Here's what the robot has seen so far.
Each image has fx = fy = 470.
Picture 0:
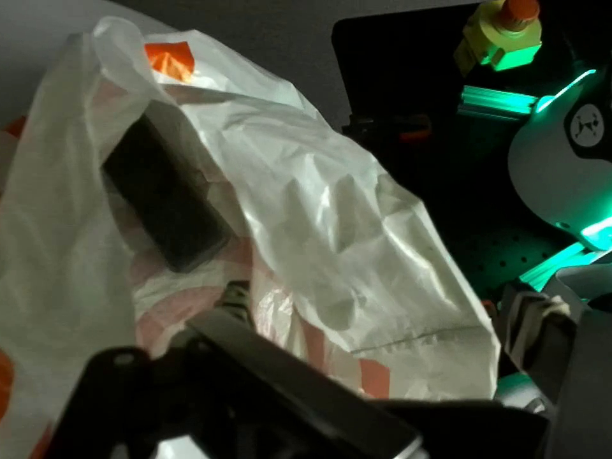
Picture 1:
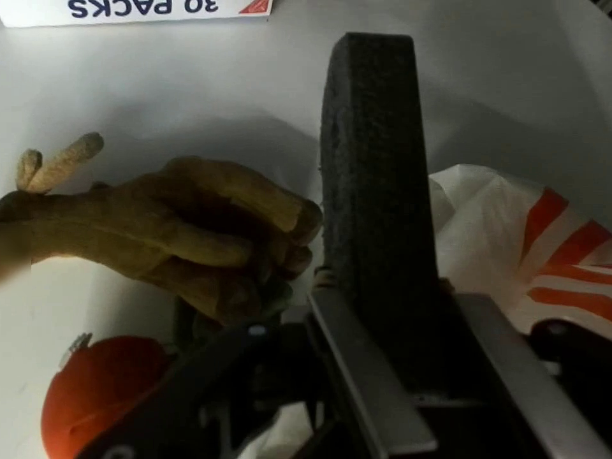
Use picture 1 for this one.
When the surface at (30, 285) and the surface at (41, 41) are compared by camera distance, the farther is the surface at (41, 41).
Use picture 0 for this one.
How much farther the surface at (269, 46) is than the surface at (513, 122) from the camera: 36.5 in.
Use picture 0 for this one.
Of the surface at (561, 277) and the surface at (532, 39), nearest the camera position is the surface at (561, 277).
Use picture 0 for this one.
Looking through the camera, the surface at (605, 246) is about 19.7 in away.
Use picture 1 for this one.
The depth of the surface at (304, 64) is 18.5 in.
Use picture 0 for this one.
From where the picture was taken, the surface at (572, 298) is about 14.6 in away.
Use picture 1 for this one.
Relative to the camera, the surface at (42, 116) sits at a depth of 14.4 in.
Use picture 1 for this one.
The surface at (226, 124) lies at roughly 16.2 in from the camera.
